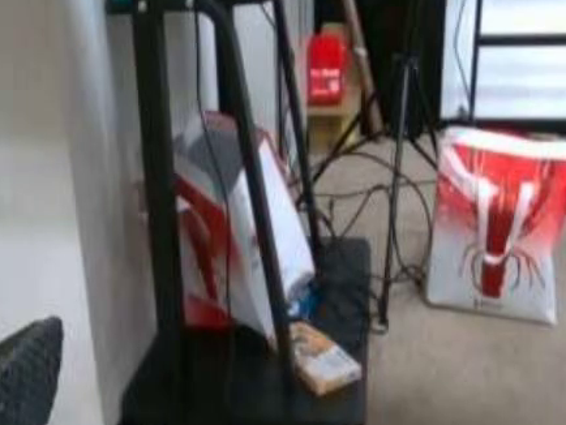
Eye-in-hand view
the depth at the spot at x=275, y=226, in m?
Its depth is about 1.120 metres.
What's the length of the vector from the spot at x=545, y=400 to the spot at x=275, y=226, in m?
The distance is about 0.566 metres.
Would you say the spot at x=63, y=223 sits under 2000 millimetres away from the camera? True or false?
True
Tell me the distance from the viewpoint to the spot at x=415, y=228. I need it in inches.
The camera is 74.3 inches from the spot at x=415, y=228.
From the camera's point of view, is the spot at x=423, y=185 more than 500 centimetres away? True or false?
False
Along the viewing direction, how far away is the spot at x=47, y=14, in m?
Looks like 0.845 metres.
